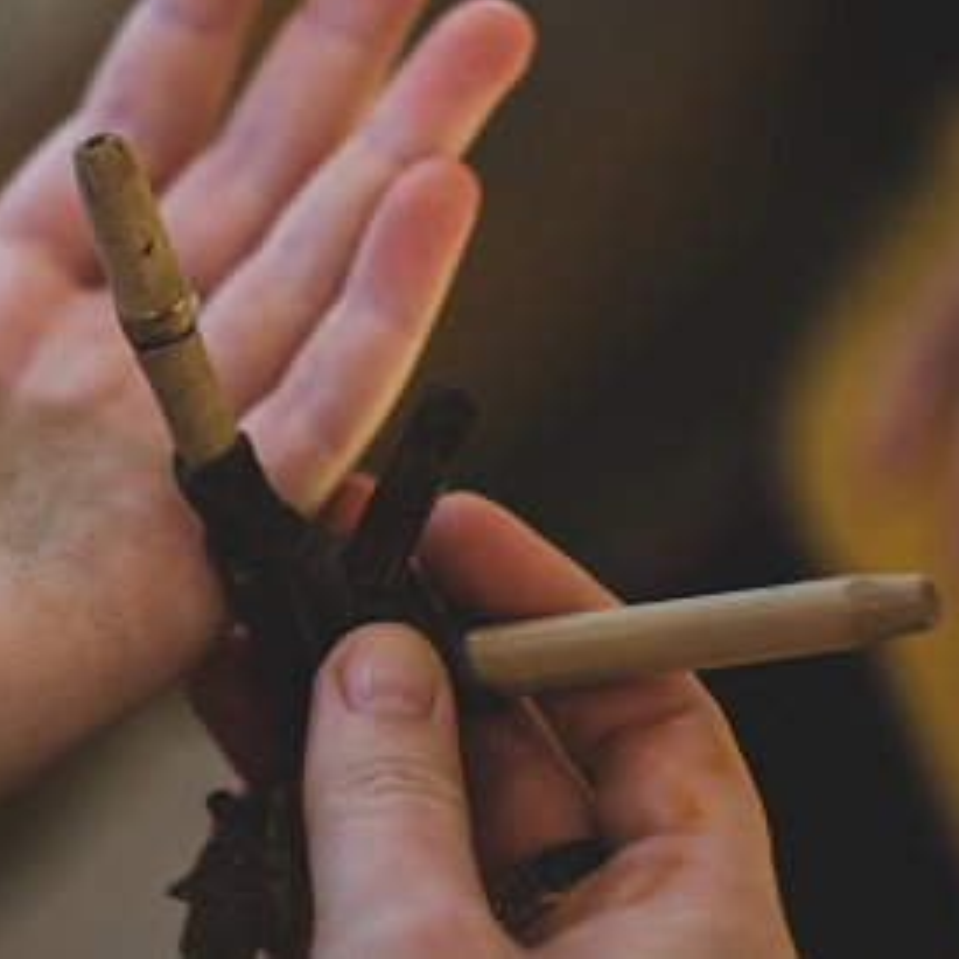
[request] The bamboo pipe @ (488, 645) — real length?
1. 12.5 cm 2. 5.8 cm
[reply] 1.
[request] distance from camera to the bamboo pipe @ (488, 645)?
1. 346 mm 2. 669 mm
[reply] 1.
